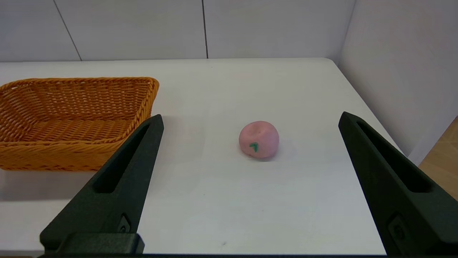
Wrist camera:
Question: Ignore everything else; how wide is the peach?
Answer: 0.063 meters

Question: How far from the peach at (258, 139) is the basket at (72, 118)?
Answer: 0.376 meters

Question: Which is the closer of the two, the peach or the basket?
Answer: the peach

